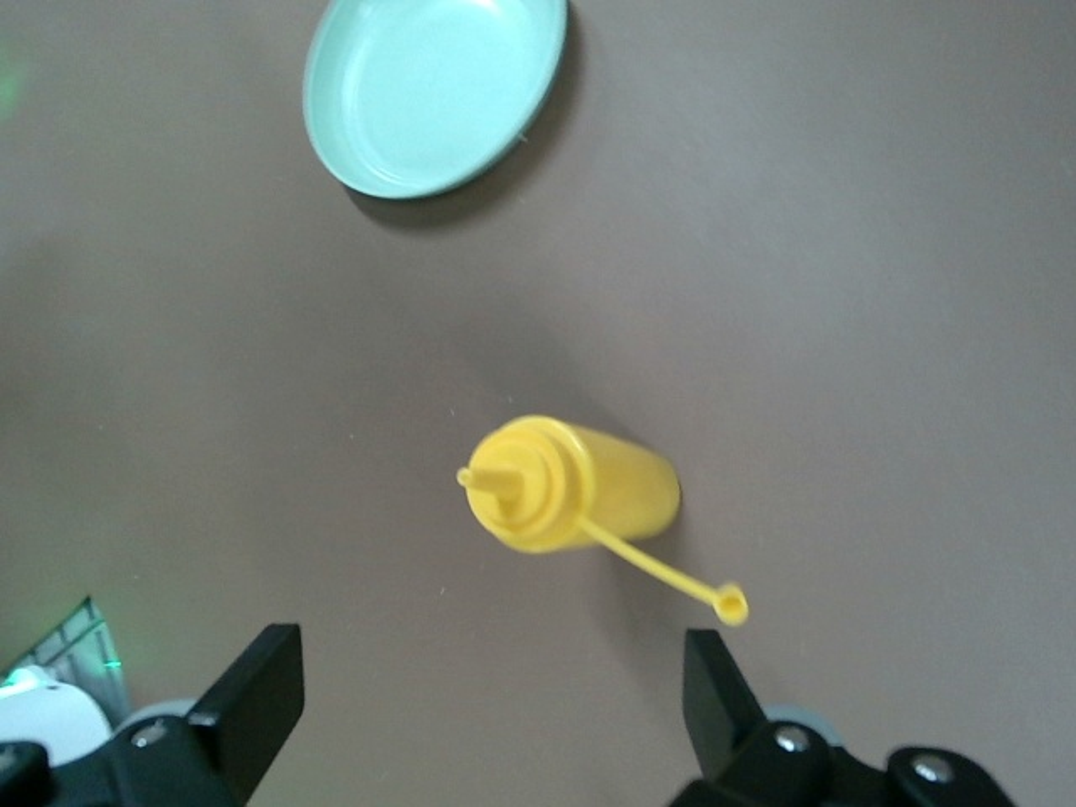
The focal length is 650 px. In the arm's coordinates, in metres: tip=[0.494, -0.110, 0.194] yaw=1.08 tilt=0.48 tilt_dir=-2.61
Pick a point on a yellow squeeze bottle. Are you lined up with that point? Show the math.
Yellow squeeze bottle: at (555, 486)
Where the gripper would land: (671, 562)
Offset right in the picture ≈ -0.004 m
Offset up in the picture ≈ 0.040 m
Picture right, in the arm's axes = (cos(yaw), sin(yaw)) = (cos(1.08), sin(1.08)) = (0.471, 0.882)
Picture up, in the arm's axes = (-sin(yaw), cos(yaw)) = (-0.882, 0.471)
Move = offset right × picture right + offset up × picture up = -0.004 × (0.471, 0.882) + 0.040 × (-0.882, 0.471) = (-0.037, 0.015) m
New position = tip + move = (0.494, -0.110) + (-0.037, 0.015) = (0.457, -0.095) m
Length of the move = √((-0.037)² + 0.015²) = 0.040 m
Lined up (within 0.02 m)? 0.040 ≥ 0.02, so no
